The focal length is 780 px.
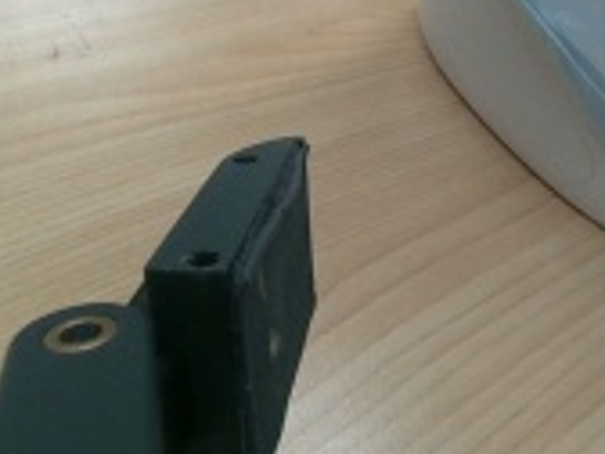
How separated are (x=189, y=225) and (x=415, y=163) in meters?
0.191

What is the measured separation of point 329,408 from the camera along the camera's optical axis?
0.702ft

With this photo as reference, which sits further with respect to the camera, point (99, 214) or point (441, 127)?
point (441, 127)

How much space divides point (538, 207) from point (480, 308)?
0.050m

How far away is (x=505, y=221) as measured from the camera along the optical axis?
258 millimetres

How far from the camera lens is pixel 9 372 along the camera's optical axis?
0.247 feet

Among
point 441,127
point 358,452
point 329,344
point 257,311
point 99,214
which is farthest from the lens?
point 441,127

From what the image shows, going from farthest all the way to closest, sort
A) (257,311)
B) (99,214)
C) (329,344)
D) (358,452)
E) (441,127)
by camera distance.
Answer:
(441,127), (99,214), (329,344), (358,452), (257,311)

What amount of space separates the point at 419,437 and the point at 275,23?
0.179 m

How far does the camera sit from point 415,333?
23.0cm

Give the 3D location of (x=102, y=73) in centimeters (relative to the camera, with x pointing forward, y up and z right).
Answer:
(29.2, 5.4, -6.9)

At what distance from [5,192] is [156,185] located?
0.142ft

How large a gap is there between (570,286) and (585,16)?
0.291ft

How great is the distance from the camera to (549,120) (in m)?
0.251

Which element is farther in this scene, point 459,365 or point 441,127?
point 441,127

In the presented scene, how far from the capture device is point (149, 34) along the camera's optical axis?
30.7 centimetres

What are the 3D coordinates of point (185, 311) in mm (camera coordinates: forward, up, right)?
(82, -8, -11)

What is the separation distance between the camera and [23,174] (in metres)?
0.260

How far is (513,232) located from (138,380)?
20.3cm

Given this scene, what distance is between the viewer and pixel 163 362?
0.084 m

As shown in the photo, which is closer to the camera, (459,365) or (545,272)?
(459,365)

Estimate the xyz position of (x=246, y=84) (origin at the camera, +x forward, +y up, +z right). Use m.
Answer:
(0.293, 0.052, -0.019)

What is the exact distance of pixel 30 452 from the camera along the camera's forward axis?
0.214ft
